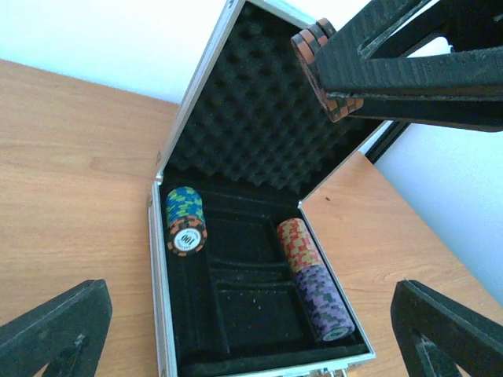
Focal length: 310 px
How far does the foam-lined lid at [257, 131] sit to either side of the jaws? right by 7 millimetres
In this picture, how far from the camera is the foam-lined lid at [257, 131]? around 331 millimetres
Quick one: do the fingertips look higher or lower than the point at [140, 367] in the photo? higher
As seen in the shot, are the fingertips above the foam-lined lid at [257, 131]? no
